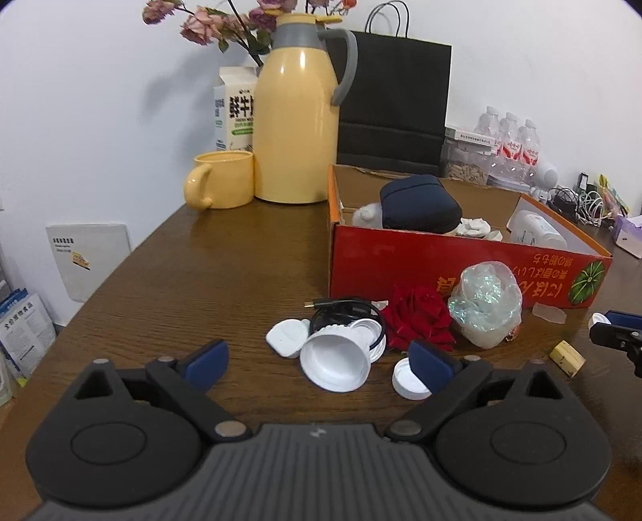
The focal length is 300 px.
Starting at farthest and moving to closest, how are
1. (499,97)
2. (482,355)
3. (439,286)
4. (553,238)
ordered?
(499,97) > (553,238) > (439,286) > (482,355)

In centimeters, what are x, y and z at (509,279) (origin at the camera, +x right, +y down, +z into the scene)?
(13.7, 0.8, 18.5)

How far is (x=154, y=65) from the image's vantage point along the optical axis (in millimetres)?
542

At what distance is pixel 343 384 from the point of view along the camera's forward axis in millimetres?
171

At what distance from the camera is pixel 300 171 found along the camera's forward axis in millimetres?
436

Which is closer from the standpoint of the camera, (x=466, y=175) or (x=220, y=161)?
(x=220, y=161)

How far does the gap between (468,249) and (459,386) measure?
0.163 m

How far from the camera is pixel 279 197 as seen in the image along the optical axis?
1.489 ft

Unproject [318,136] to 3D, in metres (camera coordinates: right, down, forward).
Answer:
(-0.001, -0.197, 0.419)

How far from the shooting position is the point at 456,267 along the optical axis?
0.732 ft

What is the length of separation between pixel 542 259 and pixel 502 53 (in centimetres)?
66.5

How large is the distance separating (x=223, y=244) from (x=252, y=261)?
59mm

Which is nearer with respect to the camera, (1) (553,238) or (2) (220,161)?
(1) (553,238)

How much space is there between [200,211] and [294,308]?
0.270 meters

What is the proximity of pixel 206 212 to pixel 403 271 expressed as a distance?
318 millimetres

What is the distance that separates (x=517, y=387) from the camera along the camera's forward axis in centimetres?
6.9

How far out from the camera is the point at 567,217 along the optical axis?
1.995 feet

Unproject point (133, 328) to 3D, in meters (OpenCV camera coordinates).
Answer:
(-0.150, 0.049, 0.205)

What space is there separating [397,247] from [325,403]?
121mm

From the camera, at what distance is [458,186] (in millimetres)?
413

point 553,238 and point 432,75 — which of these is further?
point 432,75

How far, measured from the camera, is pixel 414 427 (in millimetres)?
60

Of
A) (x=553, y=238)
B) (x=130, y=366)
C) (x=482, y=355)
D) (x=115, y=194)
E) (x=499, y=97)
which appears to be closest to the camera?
(x=130, y=366)
